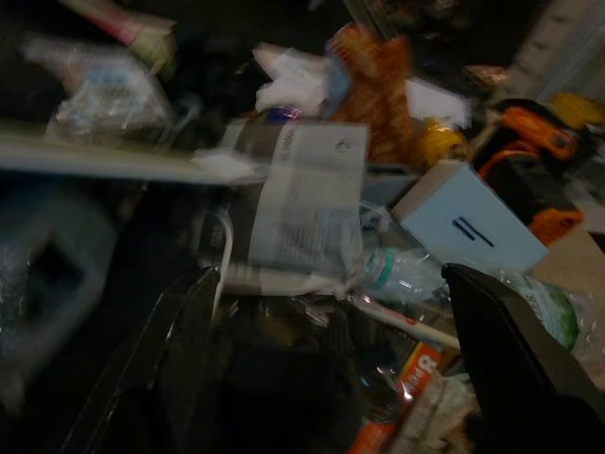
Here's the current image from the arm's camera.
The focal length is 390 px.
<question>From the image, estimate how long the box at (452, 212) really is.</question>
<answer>about 3.6 in</answer>
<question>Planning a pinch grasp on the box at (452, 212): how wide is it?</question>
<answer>about 2.5 in</answer>
